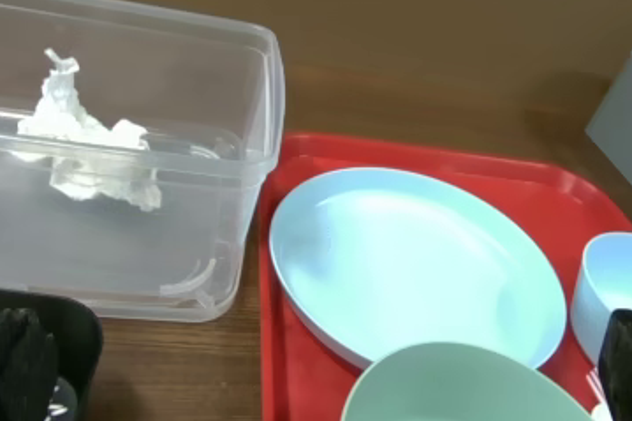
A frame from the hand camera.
Compared with the jaws, the pale green bowl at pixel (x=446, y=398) is off to the right.
The fingertips would draw even with the pale green bowl after a forward move of 116 mm.
